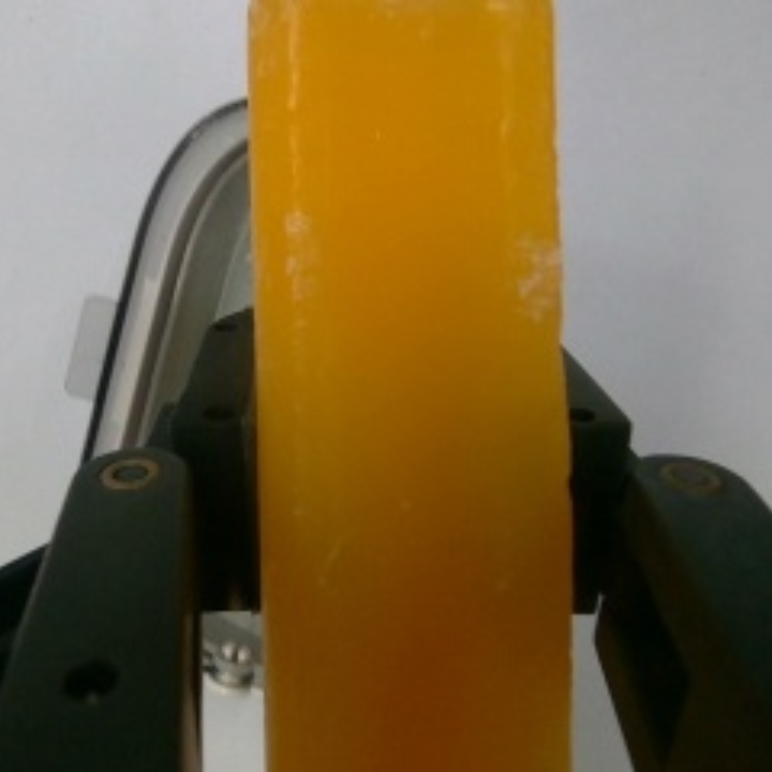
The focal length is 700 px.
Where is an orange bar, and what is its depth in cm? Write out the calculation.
Pixel: (403, 114)
Opposite edges: (257, 389), (562, 381)
Apparent size = sqrt((562 - 257)^2 + (389 - 381)^2) = 305 px
Physical size ≈ 3.2 cm
Depth = focal length * physical size / apparent size = 700 * 3.2 / 305 = 7.3 cm
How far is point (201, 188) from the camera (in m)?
0.156
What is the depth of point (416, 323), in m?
0.072
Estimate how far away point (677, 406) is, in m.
0.188
